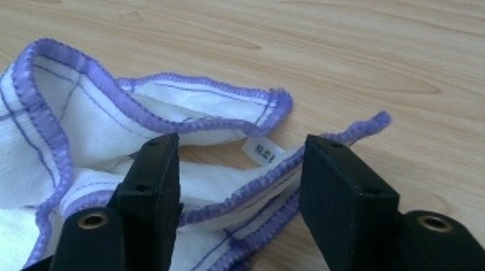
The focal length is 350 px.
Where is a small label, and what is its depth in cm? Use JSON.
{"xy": [261, 149], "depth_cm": 17.2}
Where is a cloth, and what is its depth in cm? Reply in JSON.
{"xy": [21, 160], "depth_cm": 12.2}
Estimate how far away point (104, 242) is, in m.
0.064
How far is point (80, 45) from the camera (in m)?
0.248
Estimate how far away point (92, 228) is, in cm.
6.8
